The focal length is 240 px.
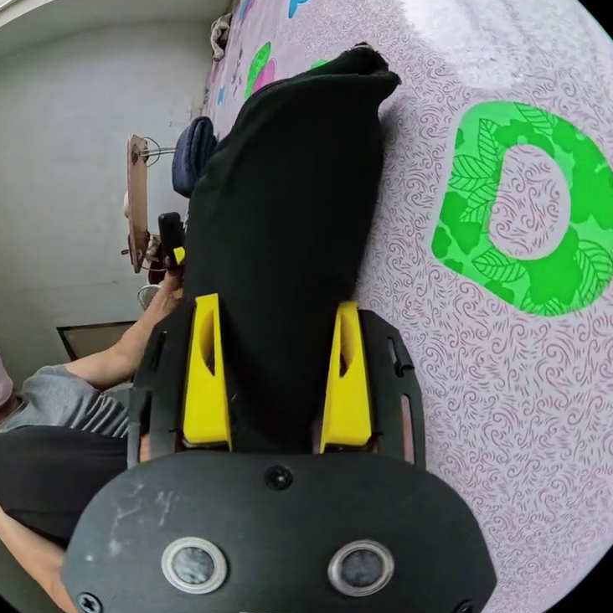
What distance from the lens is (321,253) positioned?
12.26 inches

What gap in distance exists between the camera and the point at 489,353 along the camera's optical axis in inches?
9.16

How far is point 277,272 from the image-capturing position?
30.0 centimetres

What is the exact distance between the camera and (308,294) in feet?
1.03

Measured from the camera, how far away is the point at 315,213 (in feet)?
0.95

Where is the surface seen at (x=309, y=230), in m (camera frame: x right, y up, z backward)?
(0.005, 0.098, -0.296)

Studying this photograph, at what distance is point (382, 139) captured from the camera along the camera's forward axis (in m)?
0.32

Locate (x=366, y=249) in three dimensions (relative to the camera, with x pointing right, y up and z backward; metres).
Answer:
(0.106, 0.099, -0.400)

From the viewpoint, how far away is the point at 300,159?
0.847 ft

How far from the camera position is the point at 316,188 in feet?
0.91

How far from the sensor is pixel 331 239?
0.31 m

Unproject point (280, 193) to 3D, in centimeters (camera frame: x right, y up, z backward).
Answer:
(-3.1, 13.9, -26.9)
